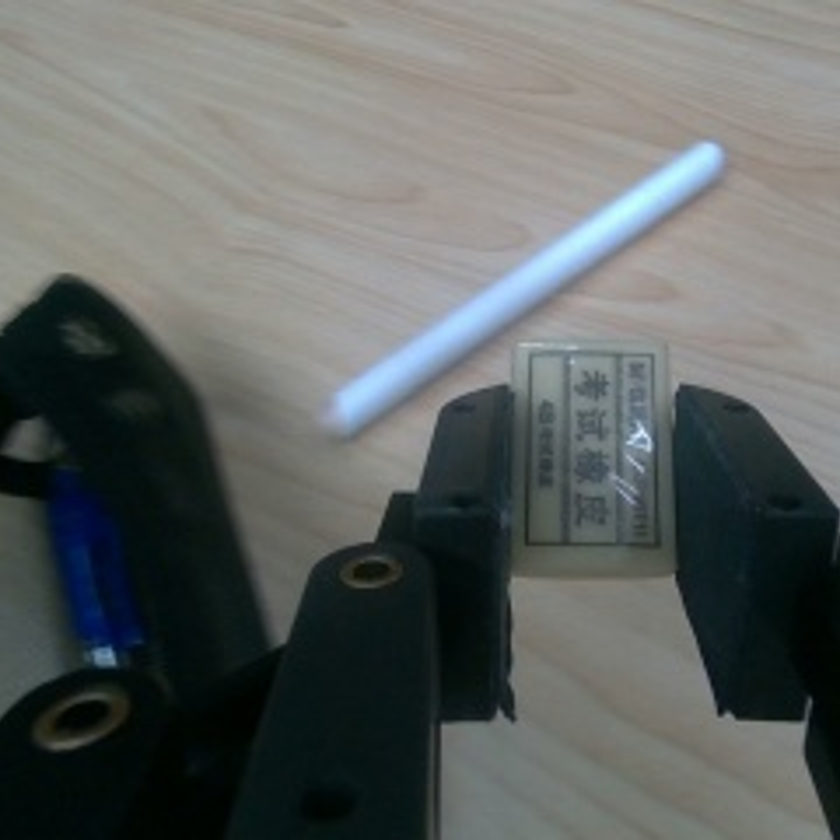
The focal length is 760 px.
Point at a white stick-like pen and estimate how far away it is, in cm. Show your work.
Location: (390, 379)
Edge pixels: (326, 426), (719, 151)
Size in the image = √((719 - 326)² + (426 - 151)²) = 480 px
Real size ≈ 14.3 cm
Depth = focal length · real size / size in the image = 760 · 14.3 / 480 = 22.6 cm
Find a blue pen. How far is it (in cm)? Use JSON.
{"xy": [82, 530], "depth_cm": 20.6}
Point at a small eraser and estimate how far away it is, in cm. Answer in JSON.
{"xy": [593, 418], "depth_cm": 10.7}
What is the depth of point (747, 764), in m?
0.172
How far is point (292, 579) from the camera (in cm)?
20.2
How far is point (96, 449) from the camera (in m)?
0.156
